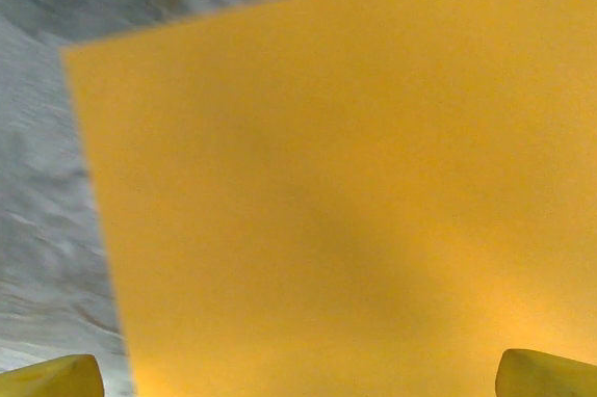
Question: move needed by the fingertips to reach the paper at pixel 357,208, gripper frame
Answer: 19 mm to the right, 18 mm up, 53 mm forward

